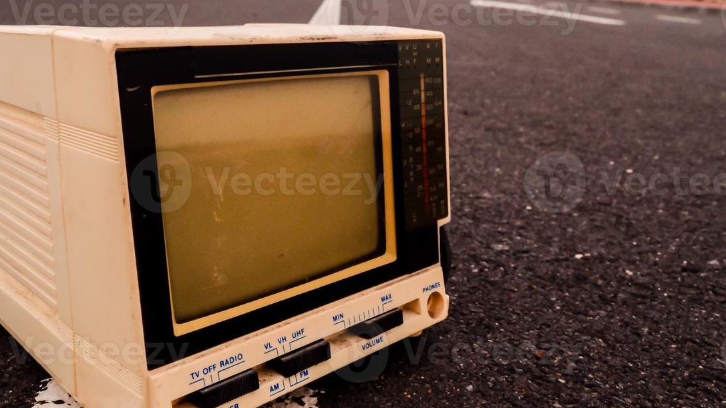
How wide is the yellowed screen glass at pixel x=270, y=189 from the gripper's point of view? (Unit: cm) about 10.5 centimeters
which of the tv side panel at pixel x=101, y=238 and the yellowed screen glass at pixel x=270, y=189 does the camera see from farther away the yellowed screen glass
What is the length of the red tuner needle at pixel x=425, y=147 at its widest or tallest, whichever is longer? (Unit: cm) about 6.2 centimeters
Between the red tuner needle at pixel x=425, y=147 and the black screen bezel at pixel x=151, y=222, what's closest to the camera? the black screen bezel
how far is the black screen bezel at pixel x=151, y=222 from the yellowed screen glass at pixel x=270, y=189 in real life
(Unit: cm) about 5.6 centimeters
